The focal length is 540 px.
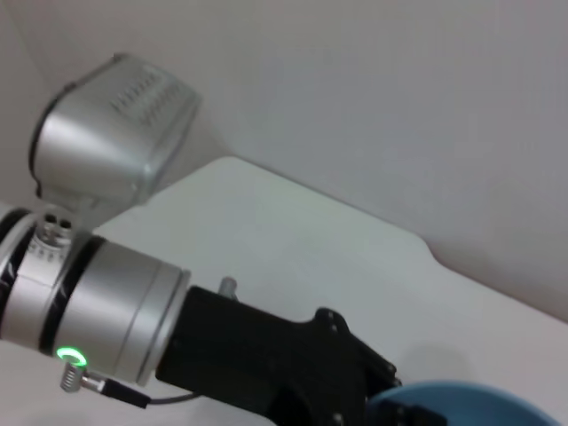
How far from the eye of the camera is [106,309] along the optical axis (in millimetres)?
256

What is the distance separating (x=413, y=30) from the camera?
0.39 m

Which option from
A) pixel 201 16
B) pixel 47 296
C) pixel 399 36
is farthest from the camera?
pixel 201 16

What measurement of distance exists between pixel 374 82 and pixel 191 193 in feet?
1.14

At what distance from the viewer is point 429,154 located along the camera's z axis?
45.0 cm

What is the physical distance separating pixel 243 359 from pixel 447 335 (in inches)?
9.06

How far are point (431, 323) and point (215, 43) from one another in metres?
0.36

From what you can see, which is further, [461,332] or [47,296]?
[461,332]

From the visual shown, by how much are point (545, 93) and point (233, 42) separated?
0.32m

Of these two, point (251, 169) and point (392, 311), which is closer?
point (392, 311)

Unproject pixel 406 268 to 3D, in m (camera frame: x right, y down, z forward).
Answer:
(0.110, 0.052, 0.511)

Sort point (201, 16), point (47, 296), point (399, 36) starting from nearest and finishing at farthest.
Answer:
point (47, 296) < point (399, 36) < point (201, 16)

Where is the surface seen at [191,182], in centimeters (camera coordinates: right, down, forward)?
(-13.6, -4.4, 74.0)

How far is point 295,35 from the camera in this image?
479 mm

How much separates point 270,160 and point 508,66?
0.35m

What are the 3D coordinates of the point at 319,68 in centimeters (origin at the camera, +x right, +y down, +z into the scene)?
(2.6, -13.1, 48.6)

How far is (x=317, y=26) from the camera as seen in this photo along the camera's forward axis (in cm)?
45.3

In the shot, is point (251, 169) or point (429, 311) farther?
point (251, 169)

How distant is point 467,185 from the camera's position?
17.28 inches

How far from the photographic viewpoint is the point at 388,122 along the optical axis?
46.4 cm

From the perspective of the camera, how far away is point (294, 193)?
653 millimetres

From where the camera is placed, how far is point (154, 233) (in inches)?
25.80

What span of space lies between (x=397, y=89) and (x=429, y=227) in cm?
14.6
